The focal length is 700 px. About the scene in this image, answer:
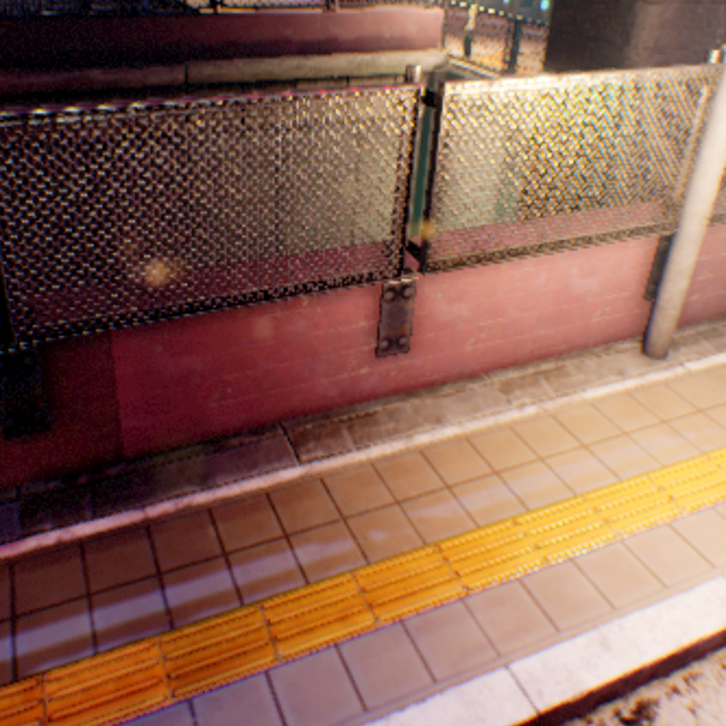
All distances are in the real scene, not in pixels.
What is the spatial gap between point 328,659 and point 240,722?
1.54 feet

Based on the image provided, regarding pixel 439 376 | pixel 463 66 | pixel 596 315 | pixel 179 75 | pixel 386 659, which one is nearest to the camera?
pixel 386 659

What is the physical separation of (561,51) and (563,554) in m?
5.33

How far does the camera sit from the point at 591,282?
5.30m

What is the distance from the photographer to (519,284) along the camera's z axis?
4.98m

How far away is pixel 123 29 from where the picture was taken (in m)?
12.1

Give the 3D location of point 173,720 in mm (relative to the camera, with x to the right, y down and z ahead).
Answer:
(-816, 1466, 3179)

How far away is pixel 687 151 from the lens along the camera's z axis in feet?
15.5

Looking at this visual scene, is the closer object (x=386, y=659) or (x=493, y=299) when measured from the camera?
(x=386, y=659)

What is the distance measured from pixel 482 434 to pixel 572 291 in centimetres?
133

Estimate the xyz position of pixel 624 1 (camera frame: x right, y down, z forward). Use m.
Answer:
(2.43, -3.39, 6.22)

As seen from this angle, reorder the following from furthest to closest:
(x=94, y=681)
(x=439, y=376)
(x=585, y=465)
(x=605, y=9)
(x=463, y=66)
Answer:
(x=463, y=66) → (x=605, y=9) → (x=439, y=376) → (x=585, y=465) → (x=94, y=681)

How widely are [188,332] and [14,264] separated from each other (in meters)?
1.09

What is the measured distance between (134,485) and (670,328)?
4.03 metres

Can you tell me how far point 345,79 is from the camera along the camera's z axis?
14.5 metres

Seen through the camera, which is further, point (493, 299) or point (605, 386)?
point (605, 386)

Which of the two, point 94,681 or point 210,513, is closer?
point 94,681

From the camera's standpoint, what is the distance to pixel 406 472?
177 inches

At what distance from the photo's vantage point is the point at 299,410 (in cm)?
472

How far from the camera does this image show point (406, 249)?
14.3 ft

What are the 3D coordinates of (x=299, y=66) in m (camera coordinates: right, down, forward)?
(-1.33, -6.23, 13.71)

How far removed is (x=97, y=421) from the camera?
4.06 meters

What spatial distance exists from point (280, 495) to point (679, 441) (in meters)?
2.68
